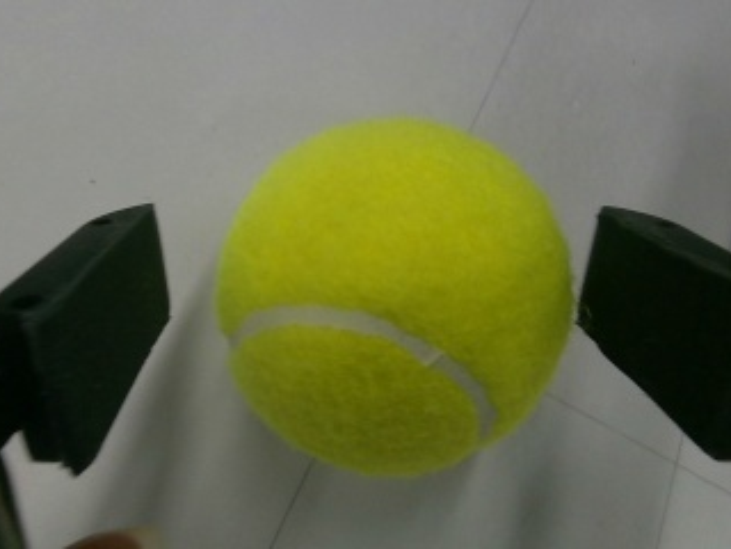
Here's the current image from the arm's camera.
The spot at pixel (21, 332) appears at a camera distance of 5.7 centimetres.
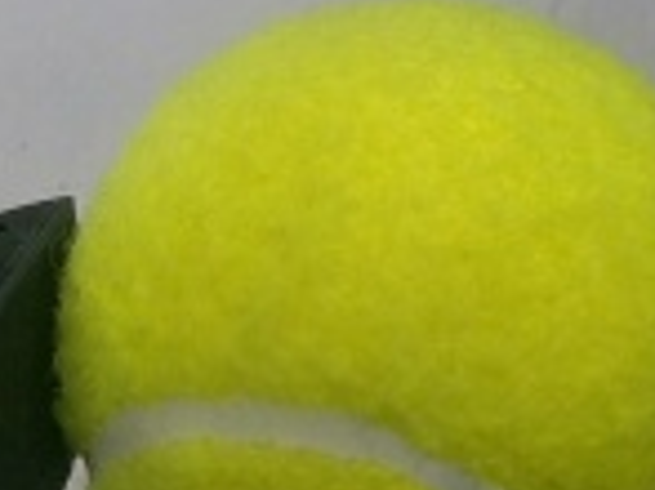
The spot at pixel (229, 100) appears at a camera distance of 6.9 centimetres.
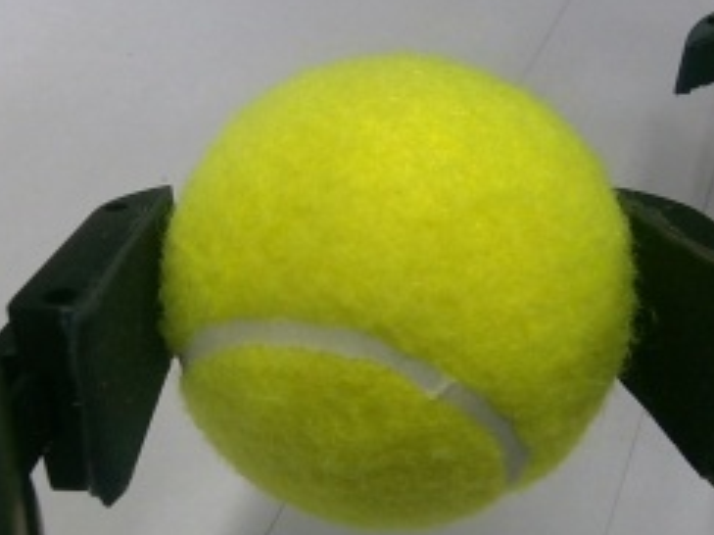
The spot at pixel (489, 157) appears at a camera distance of 6.4 centimetres.
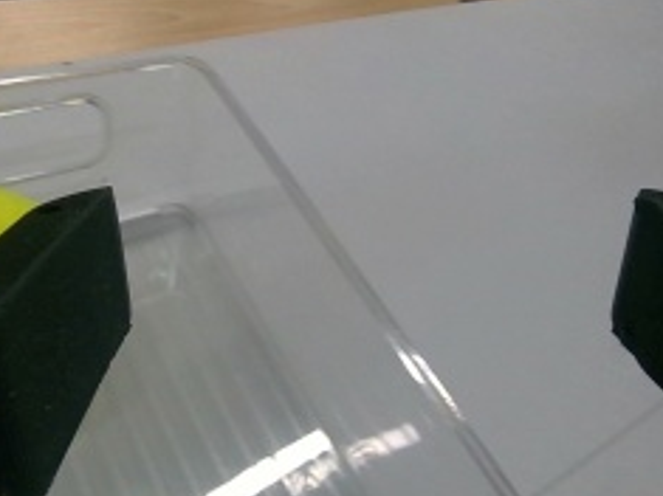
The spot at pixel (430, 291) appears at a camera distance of 27.4 centimetres.
